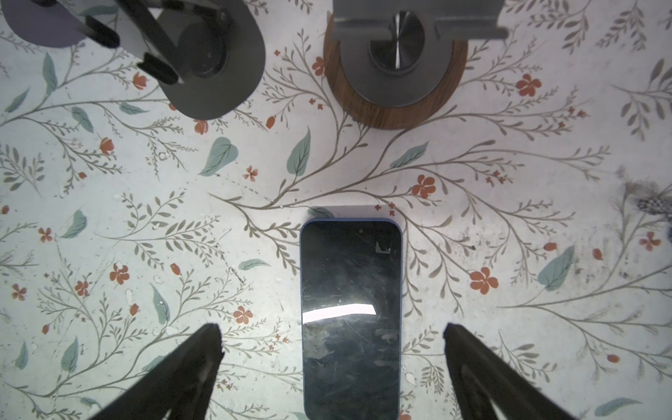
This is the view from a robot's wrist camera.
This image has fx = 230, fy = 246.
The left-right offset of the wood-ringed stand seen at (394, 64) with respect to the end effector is 38 mm right.
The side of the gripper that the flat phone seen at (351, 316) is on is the right.
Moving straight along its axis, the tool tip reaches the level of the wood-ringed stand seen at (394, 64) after 110 mm.
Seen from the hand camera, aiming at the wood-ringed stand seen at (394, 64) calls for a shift up.
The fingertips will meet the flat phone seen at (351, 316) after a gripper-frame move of 12 mm right, 54 mm down and 55 mm forward.
